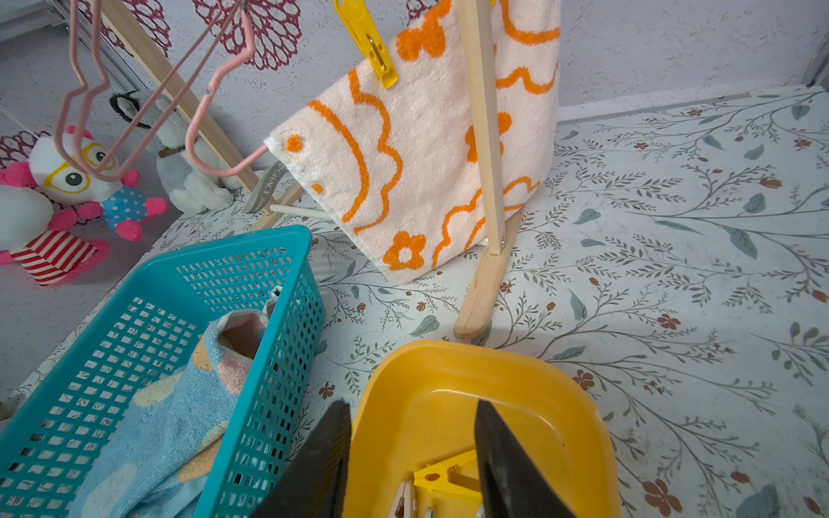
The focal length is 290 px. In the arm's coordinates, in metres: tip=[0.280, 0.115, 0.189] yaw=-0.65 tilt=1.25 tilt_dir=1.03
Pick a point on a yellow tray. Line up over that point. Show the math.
Yellow tray: pixel (427, 385)
Going straight down, the gripper lands at: (486, 496)
Gap right in the picture ≈ -0.038 m
Gap up in the picture ≈ 0.075 m
Picture right, in the arm's axes = (cos(yaw), sin(yaw)) = (cos(-0.65), sin(-0.65)) = (0.796, -0.605)
Picture up, in the arm's axes = (-sin(yaw), cos(yaw)) = (0.605, 0.796)
Move = gap right × picture right + gap up × picture up = -0.038 × (0.796, -0.605) + 0.075 × (0.605, 0.796) = (0.015, 0.083) m
New position = tip + move = (0.280, 0.115) + (0.015, 0.083) = (0.295, 0.198) m
Length of the move = √(0.015² + 0.083²) = 0.084 m
Lined up already (within 0.02 m)? 0.084 ≥ 0.02, so no
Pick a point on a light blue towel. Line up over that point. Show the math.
Light blue towel: pixel (151, 470)
Going straight down, the gripper lands at: (486, 496)
Gap right in the picture ≈ -0.235 m
Gap up in the picture ≈ 0.011 m
Picture right, in the arm's axes = (cos(yaw), sin(yaw)) = (cos(-0.65), sin(-0.65)) = (0.796, -0.605)
Picture up, in the arm's axes = (-sin(yaw), cos(yaw)) = (0.605, 0.796)
Move = gap right × picture right + gap up × picture up = -0.235 × (0.796, -0.605) + 0.011 × (0.605, 0.796) = (-0.180, 0.151) m
New position = tip + move = (0.280, 0.115) + (-0.180, 0.151) = (0.100, 0.266) m
Length of the move = √((-0.180)² + 0.151²) = 0.235 m
Lined up already (within 0.02 m)? 0.235 ≥ 0.02, so no
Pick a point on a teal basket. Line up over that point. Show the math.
Teal basket: pixel (139, 340)
Going straight down, the gripper lands at: (486, 496)
Gap right in the picture ≈ -0.381 m
Gap up in the picture ≈ 0.140 m
Picture right, in the arm's axes = (cos(yaw), sin(yaw)) = (cos(-0.65), sin(-0.65)) = (0.796, -0.605)
Picture up, in the arm's axes = (-sin(yaw), cos(yaw)) = (0.605, 0.796)
Move = gap right × picture right + gap up × picture up = -0.381 × (0.796, -0.605) + 0.140 × (0.605, 0.796) = (-0.219, 0.342) m
New position = tip + move = (0.280, 0.115) + (-0.219, 0.342) = (0.061, 0.457) m
Length of the move = √((-0.219)² + 0.342²) = 0.406 m
Lined up already (within 0.02 m)? 0.406 ≥ 0.02, so no
